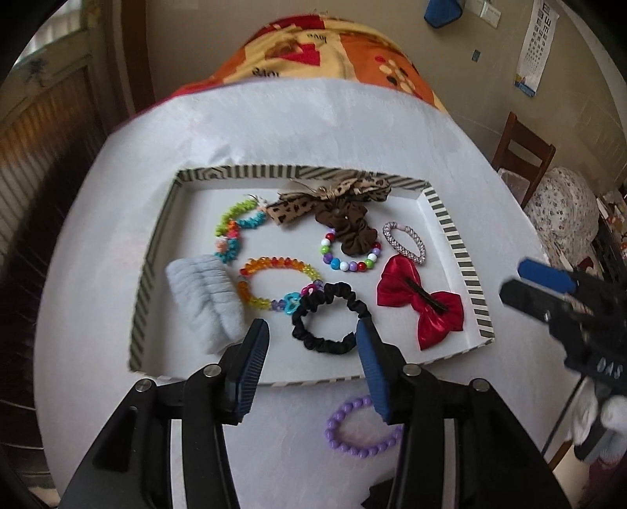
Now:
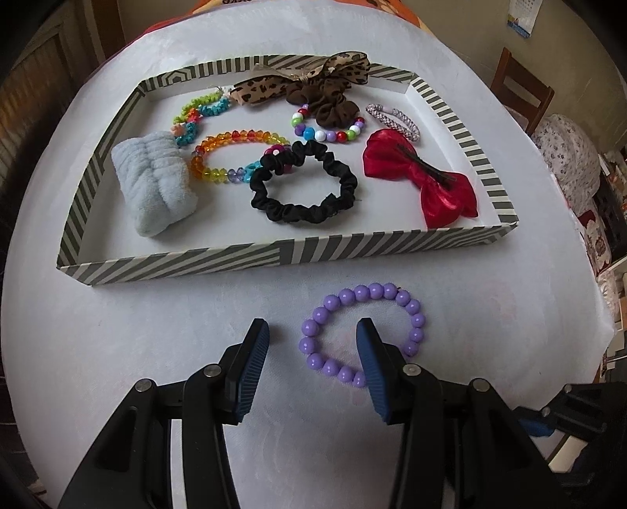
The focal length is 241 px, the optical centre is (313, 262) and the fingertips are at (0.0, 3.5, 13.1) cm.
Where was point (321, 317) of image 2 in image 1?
[339, 417]
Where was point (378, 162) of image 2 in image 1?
[389, 294]
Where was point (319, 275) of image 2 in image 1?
[339, 388]
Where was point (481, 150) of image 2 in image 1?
[475, 272]
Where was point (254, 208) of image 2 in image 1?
[295, 338]
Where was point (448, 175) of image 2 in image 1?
[442, 303]
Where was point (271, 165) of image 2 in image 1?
[307, 305]
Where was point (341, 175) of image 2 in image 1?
[359, 312]
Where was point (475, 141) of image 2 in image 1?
[471, 263]
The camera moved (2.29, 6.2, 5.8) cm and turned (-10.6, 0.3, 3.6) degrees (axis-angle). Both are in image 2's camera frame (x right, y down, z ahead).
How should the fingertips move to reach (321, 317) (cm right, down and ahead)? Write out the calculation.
Same point in image 1: (339, 417)
Lens distortion: too large to triangulate
Estimated depth ≈ 12.7 cm
Right of the camera = (x - centre x) · depth / focal length = (321 - 313) · 12.7 / 241 = 0.4 cm
Down from the camera = (y - centre y) · depth / focal length = (317 - 262) · 12.7 / 241 = 2.9 cm
From the fingertips = (right, down, depth) - fingertips = (0.4, 2.9, 12.7) - (0.0, 3.5, 13.1) = (0.4, -0.6, -0.4) cm
Is that point where the fingertips would close? yes
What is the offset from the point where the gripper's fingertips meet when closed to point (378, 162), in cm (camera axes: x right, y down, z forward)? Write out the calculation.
Same point in image 1: (389, 294)
Lens distortion: too large to triangulate
Estimated depth ≈ 17.0 cm
Right of the camera ≈ 5.0 cm
Down from the camera ≈ -7.7 cm
From the fingertips = (right, down, depth) - fingertips = (5.0, -7.7, 17.0) - (0.0, 3.5, 13.1) = (5.0, -11.2, 3.9) cm
Is that point where the fingertips would close? no
